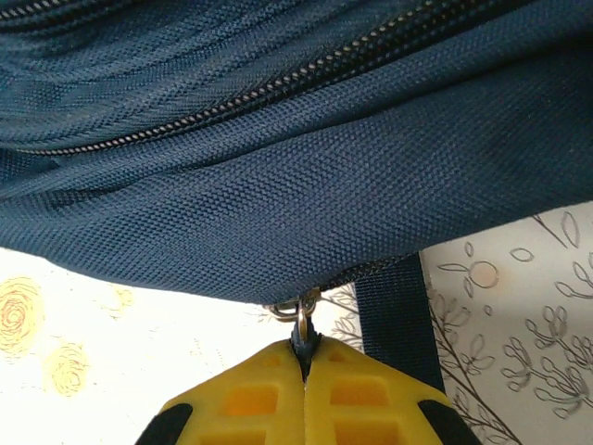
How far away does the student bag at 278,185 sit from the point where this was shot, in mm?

88

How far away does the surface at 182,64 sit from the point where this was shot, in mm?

97

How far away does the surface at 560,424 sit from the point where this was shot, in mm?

109

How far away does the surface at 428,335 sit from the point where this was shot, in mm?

117

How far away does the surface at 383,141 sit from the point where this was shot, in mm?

85

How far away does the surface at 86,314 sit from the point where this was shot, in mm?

157

